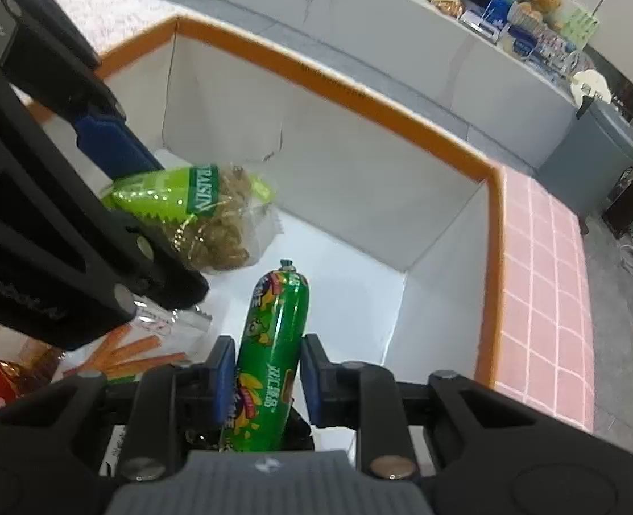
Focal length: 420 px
Question: Between the point at 613,426 and the point at 318,466, how far is it, in meters? Digits only.
Answer: 1.222

Question: distance from camera to the point at 500,252, in meters? Digits only.
Answer: 0.182

Question: distance from camera to the point at 552,284, in meters? Digits only.
Answer: 0.380

Question: Depth of the point at 292,159 from the viewer, in meters? Digits only.
Answer: 0.265

Question: By what amount is the point at 547,119 deeper than the point at 613,426, in meters? Digits only.
Answer: 0.382

Question: Which is nearer to us in this shot, the point at 318,466 or the point at 521,21?
Answer: point at 318,466

Question: distance the point at 552,284 and the point at 521,21
(in meters) Digits only.
Answer: 1.246

